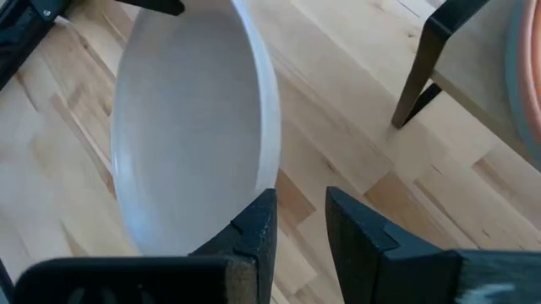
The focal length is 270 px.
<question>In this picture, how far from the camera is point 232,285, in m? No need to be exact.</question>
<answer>0.04m, roughly.</answer>
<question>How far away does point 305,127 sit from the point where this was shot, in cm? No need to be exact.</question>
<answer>Estimated at 30cm.</answer>
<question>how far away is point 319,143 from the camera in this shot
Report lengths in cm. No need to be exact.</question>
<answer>It's roughly 29cm from the lens.</answer>
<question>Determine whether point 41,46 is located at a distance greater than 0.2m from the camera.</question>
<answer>yes</answer>
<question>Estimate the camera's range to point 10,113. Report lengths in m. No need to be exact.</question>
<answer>It's about 0.42m away.</answer>
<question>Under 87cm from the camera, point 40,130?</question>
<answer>yes</answer>
